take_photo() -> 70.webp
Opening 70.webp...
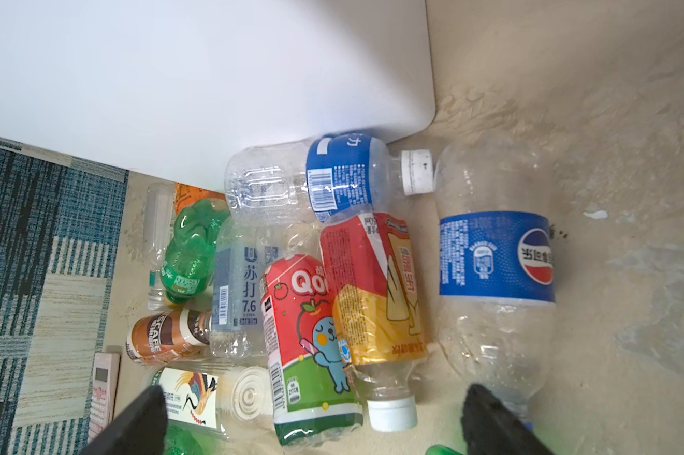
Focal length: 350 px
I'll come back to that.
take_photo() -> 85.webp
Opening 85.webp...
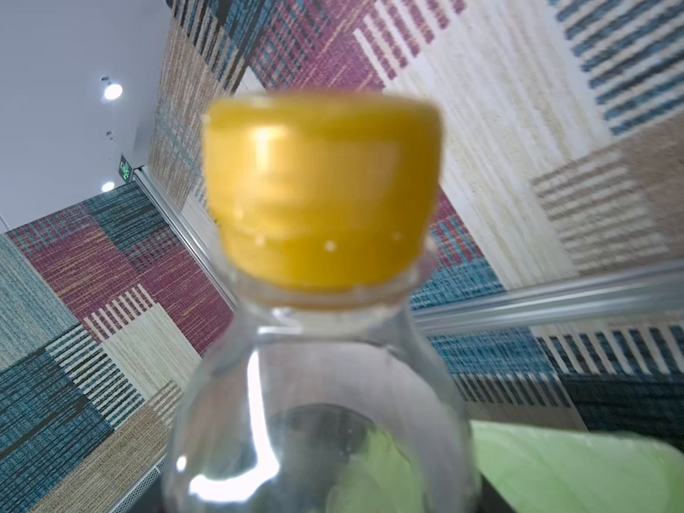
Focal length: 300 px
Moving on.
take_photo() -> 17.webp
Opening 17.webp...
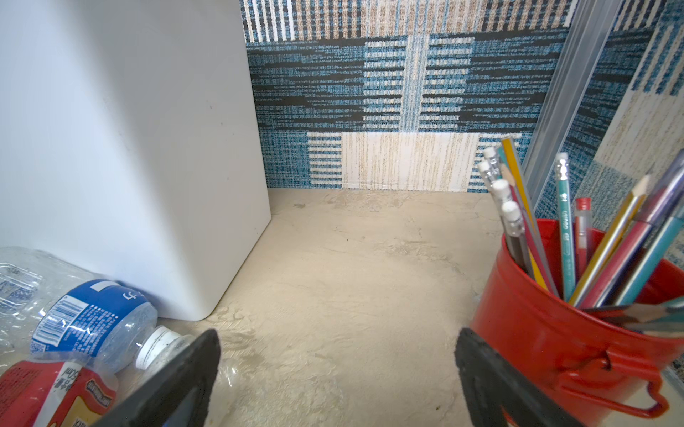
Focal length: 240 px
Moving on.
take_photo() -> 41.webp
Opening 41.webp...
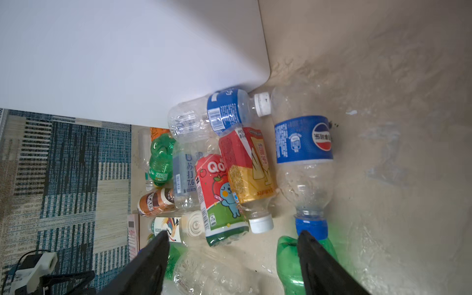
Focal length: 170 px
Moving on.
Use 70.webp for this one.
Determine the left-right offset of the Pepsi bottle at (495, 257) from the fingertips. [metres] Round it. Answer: Roughly 0.09 m to the right.
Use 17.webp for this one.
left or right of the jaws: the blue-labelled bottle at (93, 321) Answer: Left.
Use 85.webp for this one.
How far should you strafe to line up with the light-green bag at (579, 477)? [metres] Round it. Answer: It comes to 0.25 m to the right.
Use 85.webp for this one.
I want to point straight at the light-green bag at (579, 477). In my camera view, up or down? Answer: Down, in the camera frame.
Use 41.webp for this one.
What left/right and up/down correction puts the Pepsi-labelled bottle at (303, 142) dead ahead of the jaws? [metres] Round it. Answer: Translate 0.07 m to the right and 0.02 m up.
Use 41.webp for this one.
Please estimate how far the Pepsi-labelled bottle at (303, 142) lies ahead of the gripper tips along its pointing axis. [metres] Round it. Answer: 0.08 m.
